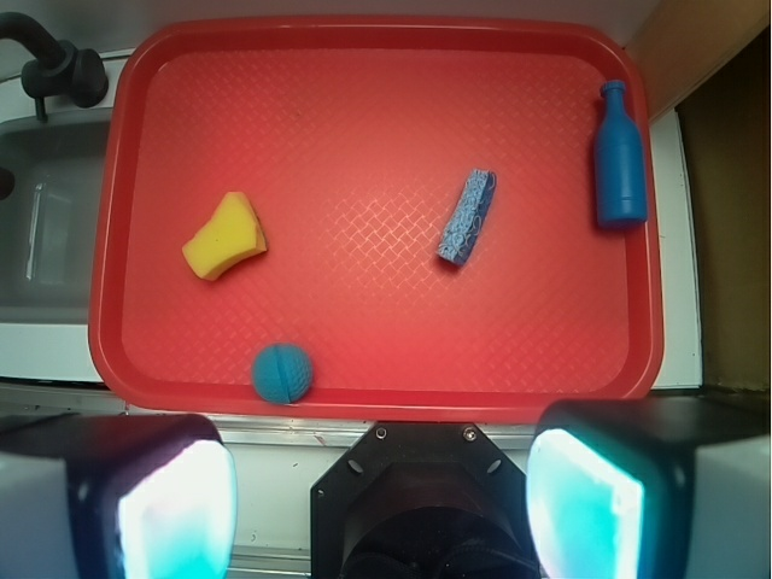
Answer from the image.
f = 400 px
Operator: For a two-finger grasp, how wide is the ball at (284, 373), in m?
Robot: about 0.039 metres
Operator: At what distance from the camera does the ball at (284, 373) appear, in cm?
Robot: about 25.3 centimetres
